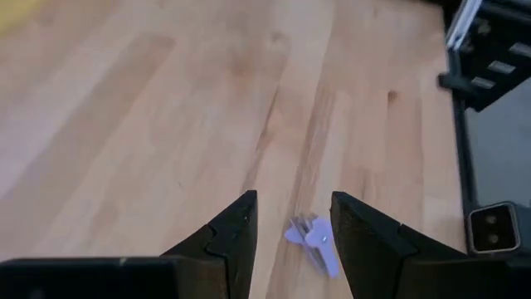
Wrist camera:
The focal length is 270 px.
Please say whether the lilac stapler remover lies to the right of the robot's hand. Yes
how much further forward from the fingertips to the lilac stapler remover 7.7cm
